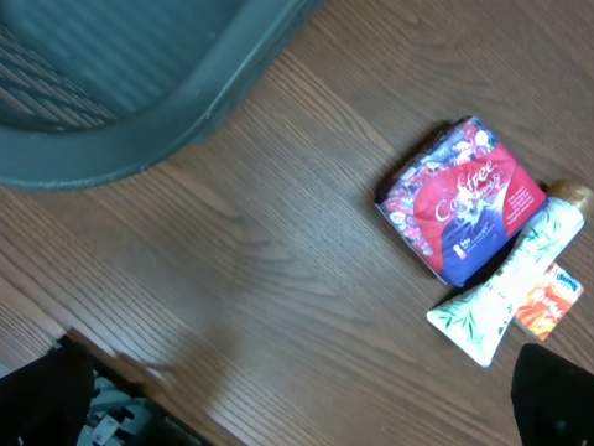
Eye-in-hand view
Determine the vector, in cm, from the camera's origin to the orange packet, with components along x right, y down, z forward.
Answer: [27.8, 7.2, 42.5]
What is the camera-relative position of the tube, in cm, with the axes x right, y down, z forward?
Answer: [17.6, 9.4, 40.3]
